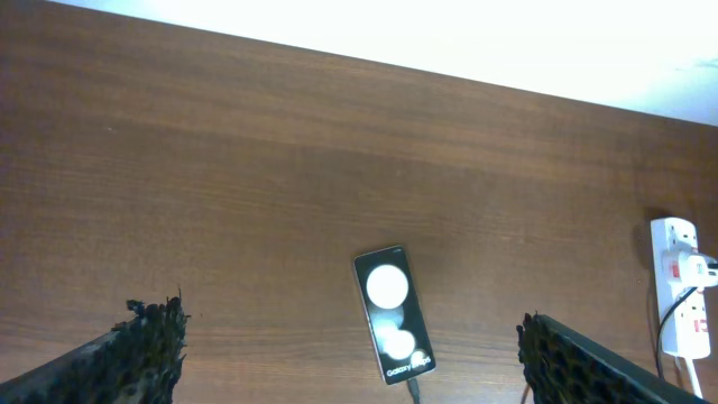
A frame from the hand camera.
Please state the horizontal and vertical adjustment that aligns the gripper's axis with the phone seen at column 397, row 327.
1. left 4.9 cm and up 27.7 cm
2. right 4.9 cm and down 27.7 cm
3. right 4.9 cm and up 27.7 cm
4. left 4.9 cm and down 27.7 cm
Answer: 2
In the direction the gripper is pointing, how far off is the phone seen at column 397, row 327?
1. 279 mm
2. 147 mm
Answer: 1
